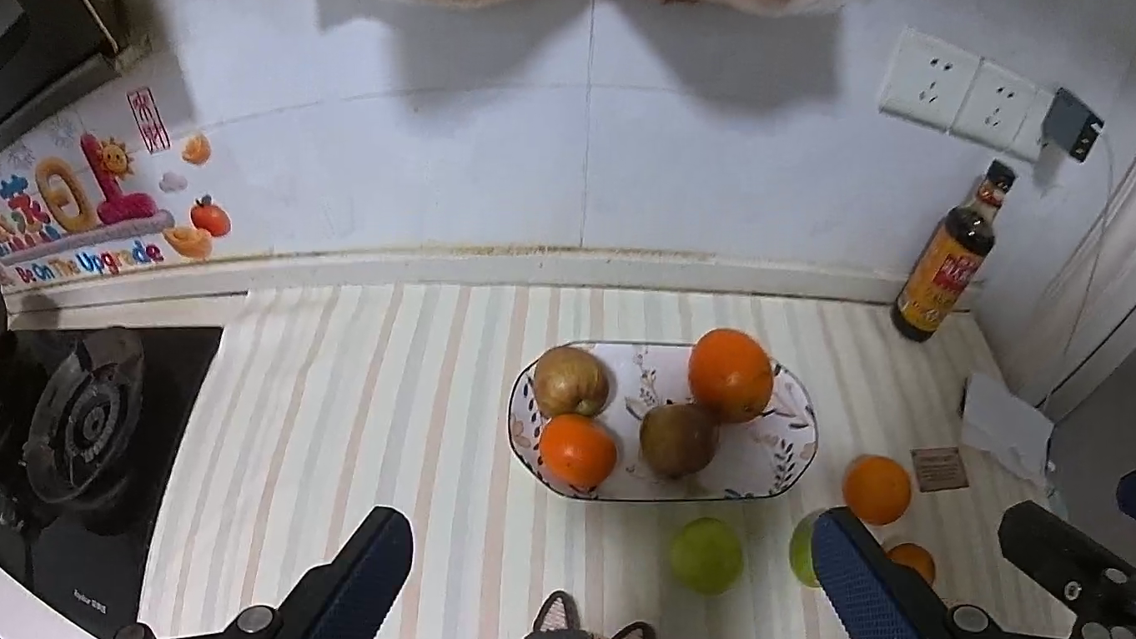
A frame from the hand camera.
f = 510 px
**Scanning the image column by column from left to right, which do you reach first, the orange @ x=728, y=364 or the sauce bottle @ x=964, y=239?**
the orange

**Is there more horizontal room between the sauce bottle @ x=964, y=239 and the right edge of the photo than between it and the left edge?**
no

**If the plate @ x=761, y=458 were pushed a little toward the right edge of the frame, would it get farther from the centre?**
yes

